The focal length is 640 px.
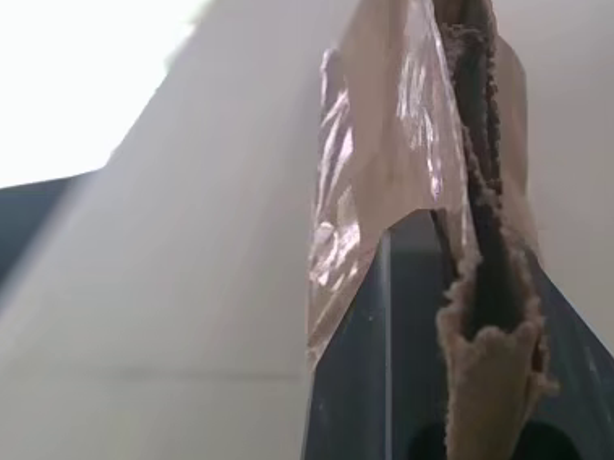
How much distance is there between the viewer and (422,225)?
0.076 m

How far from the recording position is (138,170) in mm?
405

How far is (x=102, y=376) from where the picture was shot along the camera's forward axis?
11.53 inches

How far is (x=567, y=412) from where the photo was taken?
61 mm

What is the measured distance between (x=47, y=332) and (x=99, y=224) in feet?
0.242

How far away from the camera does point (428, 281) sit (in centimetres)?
7.1

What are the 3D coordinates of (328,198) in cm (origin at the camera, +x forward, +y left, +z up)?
(15.6, -0.5, 0.8)

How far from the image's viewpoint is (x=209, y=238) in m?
0.337

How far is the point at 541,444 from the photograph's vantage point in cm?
6.0

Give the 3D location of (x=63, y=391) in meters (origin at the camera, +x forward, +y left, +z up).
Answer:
(0.295, 0.104, -0.069)

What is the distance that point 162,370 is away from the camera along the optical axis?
0.284 m

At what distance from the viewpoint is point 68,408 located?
28.6 cm

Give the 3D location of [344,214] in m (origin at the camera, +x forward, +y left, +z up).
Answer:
(0.144, -0.009, 0.004)

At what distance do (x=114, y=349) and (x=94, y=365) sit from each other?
0.034 ft
